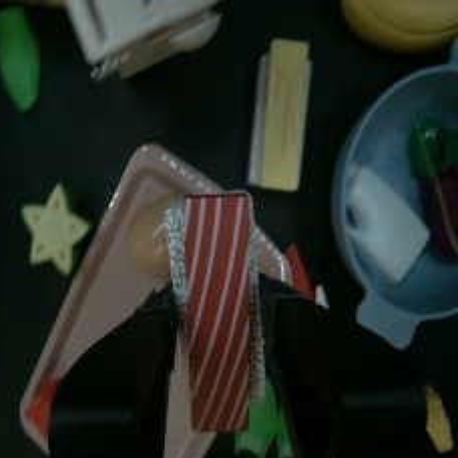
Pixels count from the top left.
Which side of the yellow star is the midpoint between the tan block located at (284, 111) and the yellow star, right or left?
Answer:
Right.
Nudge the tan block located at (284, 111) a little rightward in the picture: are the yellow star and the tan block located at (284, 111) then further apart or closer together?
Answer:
Further apart.
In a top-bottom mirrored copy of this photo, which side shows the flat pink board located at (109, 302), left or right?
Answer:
Left.
